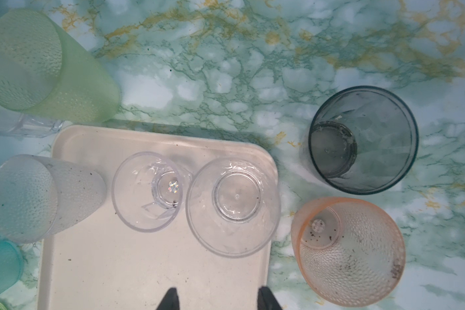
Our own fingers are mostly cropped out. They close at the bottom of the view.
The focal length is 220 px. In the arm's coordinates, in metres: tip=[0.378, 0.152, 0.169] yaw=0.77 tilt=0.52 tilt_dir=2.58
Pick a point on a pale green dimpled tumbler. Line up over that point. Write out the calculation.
Pale green dimpled tumbler: pixel (46, 55)
Where the gripper would land: (231, 228)
Gap right in the picture: about -0.144 m
Gap up in the picture: about 0.141 m
Picture right, in the arm's axes = (cos(yaw), sin(yaw)) = (cos(0.77), sin(0.77)) = (0.718, 0.696)
Picture up, in the arm's axes = (-sin(yaw), cos(yaw)) = (-0.696, 0.718)
Move = gap right * picture right + gap up * picture up = -0.144 * (0.718, 0.696) + 0.141 * (-0.696, 0.718) = (-0.202, 0.001) m
Goal = tip + move = (0.378, 0.152) + (-0.202, 0.001) = (0.176, 0.153) m
Length of the move = sqrt((-0.202)^2 + 0.001^2) = 0.202 m
Lined up to begin with (within 0.02 m)? 0.202 >= 0.02, so no
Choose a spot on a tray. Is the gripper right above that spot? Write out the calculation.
Tray: pixel (110, 268)
Where the gripper would land: (231, 228)
Gap right in the picture: about -0.149 m
Gap up in the picture: about -0.053 m
Picture right, in the arm's axes = (cos(yaw), sin(yaw)) = (cos(0.77), sin(0.77)) = (0.718, 0.696)
Picture up, in the arm's axes = (-sin(yaw), cos(yaw)) = (-0.696, 0.718)
Move = gap right * picture right + gap up * picture up = -0.149 * (0.718, 0.696) + (-0.053) * (-0.696, 0.718) = (-0.070, -0.142) m
Goal = tip + move = (0.378, 0.152) + (-0.070, -0.142) = (0.308, 0.010) m
Length of the move = sqrt((-0.070)^2 + (-0.142)^2) = 0.158 m
Lined up (within 0.02 m)? 0.158 >= 0.02, so no
